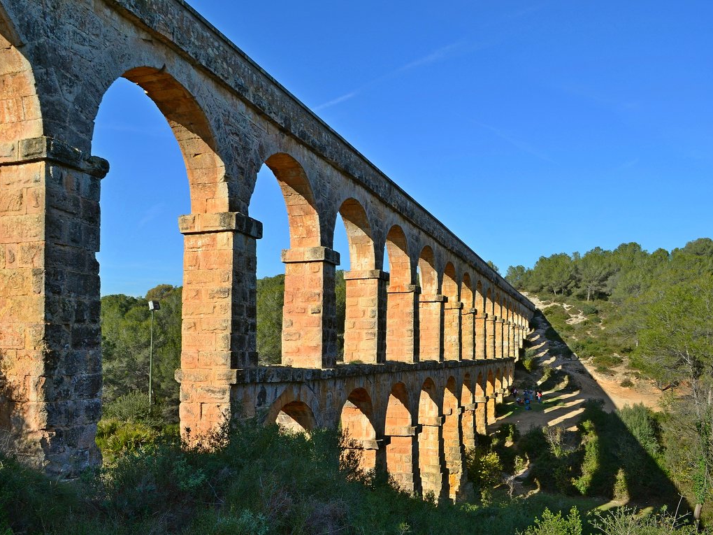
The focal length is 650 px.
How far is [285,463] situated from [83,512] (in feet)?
5.79

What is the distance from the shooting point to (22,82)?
506 centimetres

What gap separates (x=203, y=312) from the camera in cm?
803

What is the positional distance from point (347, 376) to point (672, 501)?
14619mm

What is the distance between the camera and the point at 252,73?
8.62 m

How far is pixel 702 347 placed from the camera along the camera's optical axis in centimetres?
2210

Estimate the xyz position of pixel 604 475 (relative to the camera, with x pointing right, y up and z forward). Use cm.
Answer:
(835, -700, 2236)

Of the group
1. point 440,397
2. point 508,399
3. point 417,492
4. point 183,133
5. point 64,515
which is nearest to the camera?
point 64,515

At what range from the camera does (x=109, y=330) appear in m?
29.3

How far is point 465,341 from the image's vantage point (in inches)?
916

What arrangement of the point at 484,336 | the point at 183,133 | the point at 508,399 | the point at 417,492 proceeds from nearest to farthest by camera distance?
1. the point at 183,133
2. the point at 417,492
3. the point at 484,336
4. the point at 508,399

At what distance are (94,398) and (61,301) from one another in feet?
2.87

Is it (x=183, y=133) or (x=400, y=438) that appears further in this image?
(x=400, y=438)

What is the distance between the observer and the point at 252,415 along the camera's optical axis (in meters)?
8.06

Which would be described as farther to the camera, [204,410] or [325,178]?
[325,178]

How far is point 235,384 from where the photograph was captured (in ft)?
25.4

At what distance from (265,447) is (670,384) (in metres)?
22.3

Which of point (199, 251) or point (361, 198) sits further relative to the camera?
point (361, 198)

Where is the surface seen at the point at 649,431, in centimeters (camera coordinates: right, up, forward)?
(1013, -570, 2305)

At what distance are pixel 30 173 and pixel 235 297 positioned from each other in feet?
10.8

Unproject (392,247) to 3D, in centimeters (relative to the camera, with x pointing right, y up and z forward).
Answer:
(84, 47, 1535)

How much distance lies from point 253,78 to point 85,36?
319 centimetres

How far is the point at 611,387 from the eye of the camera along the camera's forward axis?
34.2m
